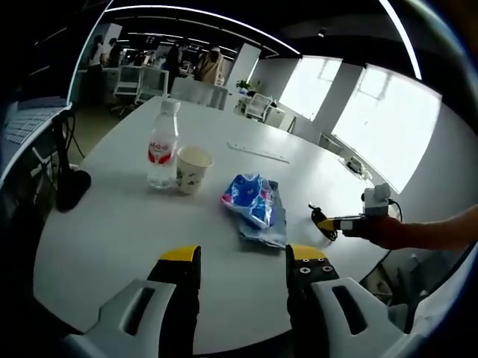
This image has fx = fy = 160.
Can you estimate how long the paper cup is?
A) 9.5 cm
B) 1.0 cm
C) 2.0 cm
D) 4.4 cm
A

which is nearer, the blue plastic packet at [248, 197] or the paper cup
A) the paper cup
B) the blue plastic packet
A

